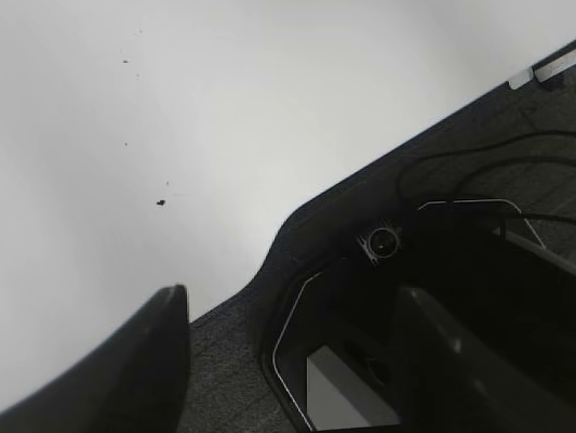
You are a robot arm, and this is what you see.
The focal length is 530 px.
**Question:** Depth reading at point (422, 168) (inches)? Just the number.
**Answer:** 46.5

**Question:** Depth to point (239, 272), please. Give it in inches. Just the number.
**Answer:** 13.1

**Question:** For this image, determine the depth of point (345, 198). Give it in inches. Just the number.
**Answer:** 45.7

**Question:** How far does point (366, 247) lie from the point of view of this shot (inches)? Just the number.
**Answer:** 42.7

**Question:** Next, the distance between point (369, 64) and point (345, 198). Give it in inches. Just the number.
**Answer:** 32.0

